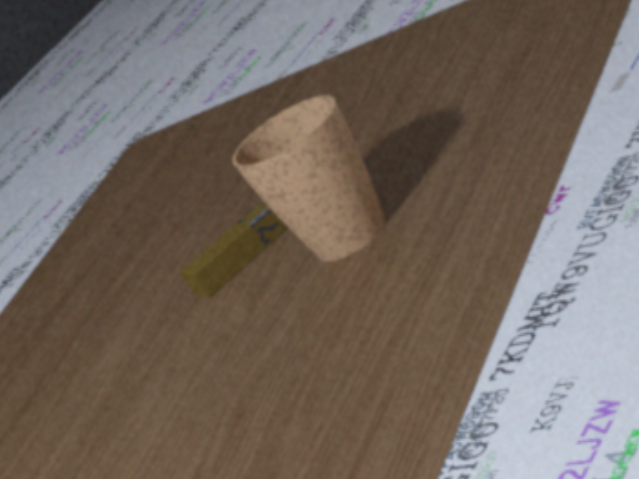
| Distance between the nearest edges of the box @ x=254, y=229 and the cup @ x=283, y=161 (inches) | 1.7 |
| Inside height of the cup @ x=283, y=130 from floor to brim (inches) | 2.5 |
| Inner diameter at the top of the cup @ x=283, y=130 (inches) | 2.2 |
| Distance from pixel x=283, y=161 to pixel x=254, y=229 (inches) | 4.0 |
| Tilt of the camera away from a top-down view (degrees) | 69 |
